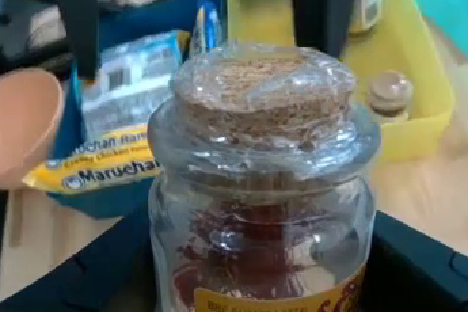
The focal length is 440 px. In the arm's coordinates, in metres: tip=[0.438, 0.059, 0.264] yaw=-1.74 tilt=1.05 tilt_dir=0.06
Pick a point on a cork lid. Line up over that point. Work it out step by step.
Cork lid: pixel (262, 90)
Spot straight below the gripper: (259, 221)
Gap right in the image ≈ 0.015 m
Gap up in the image ≈ -0.006 m (measured in the arm's xy plane; from this camera angle, the point appears above the landing spot)
Image right, in the arm's axes = (cos(yaw), sin(yaw)) = (cos(-1.74), sin(-1.74)) = (-0.168, -0.986)
Image up, in the arm's axes = (-sin(yaw), cos(yaw)) = (0.986, -0.168)
Move = gap right × image right + gap up × image up = 0.015 × (-0.168, -0.986) + (-0.006) × (0.986, -0.168) = (-0.008, -0.014) m
Goal = tip + move = (0.438, 0.059) + (-0.008, -0.014) = (0.430, 0.045) m
Length of the move = √((-0.008)² + (-0.014)²) = 0.016 m
Lined up to begin with (within 0.02 m)? 0.016 < 0.02, so yes
